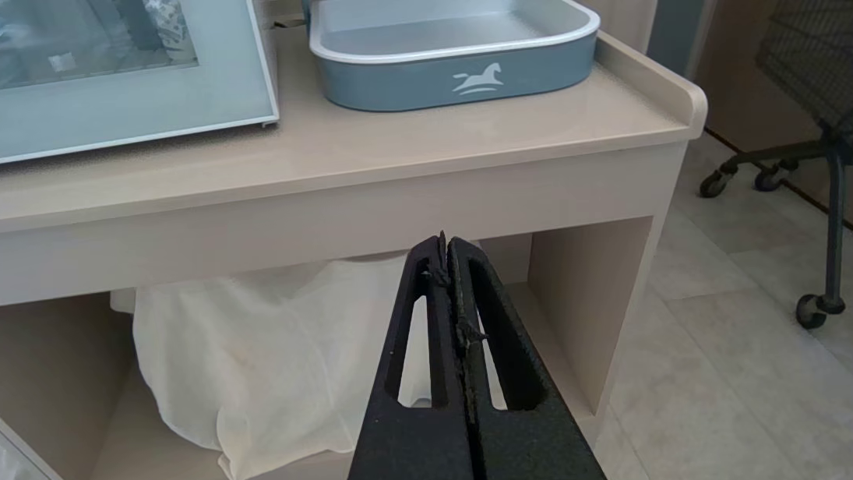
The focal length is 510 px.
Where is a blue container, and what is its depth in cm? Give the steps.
Position in the image: (524, 57)
Edge pixels: (316, 55), (593, 55)
Apparent span = 593 - 316 = 277 px
True span ≈ 31.2 cm
Depth = focal length × true span / apparent span = 510 × 31.2 / 277 = 57.4 cm
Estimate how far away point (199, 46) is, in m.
0.473
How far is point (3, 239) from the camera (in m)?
0.463
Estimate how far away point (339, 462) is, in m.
0.779
